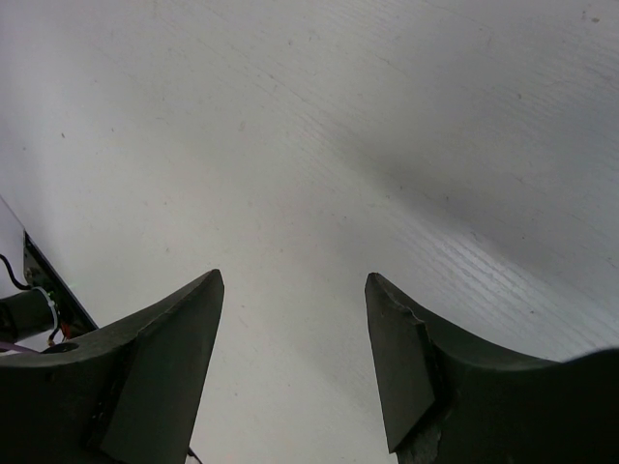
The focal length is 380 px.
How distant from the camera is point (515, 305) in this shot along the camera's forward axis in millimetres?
184

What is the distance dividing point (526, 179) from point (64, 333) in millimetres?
608

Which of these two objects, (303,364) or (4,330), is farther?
(4,330)

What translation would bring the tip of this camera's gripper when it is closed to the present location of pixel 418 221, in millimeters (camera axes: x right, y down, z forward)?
(64, -25, 53)

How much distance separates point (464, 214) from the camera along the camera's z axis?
0.188 meters

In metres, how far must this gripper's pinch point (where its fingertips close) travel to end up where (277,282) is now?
0.129

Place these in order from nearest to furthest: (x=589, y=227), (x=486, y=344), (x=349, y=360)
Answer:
1. (x=486, y=344)
2. (x=589, y=227)
3. (x=349, y=360)

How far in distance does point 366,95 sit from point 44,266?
1.804 feet

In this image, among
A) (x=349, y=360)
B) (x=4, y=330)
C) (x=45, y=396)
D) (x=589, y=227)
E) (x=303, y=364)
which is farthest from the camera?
(x=4, y=330)

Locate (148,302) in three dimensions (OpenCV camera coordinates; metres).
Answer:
(-0.168, 0.067, 0.393)

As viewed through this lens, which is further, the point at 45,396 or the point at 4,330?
the point at 4,330

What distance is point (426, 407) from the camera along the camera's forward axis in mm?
79

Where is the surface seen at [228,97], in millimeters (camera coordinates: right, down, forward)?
(-56, -97, 260)

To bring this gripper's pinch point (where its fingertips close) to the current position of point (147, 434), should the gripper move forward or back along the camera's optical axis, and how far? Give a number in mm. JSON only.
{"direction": "back", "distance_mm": 68}

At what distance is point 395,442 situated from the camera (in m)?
0.105

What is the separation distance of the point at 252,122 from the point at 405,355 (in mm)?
201

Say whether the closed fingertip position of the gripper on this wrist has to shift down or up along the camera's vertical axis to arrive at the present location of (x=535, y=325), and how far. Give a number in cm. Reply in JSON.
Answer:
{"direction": "down", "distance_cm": 2.6}

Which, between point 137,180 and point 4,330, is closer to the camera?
point 137,180

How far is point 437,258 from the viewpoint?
0.201 meters

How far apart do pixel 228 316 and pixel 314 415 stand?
0.344 feet

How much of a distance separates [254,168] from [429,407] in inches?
8.38

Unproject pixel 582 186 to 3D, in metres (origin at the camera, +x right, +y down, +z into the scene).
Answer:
(0.115, -0.022, 0.157)

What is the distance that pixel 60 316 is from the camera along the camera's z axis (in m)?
0.528

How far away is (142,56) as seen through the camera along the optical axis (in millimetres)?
304

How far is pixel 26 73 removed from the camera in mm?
434

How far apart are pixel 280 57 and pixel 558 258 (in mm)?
186

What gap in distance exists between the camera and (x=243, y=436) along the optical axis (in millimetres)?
351
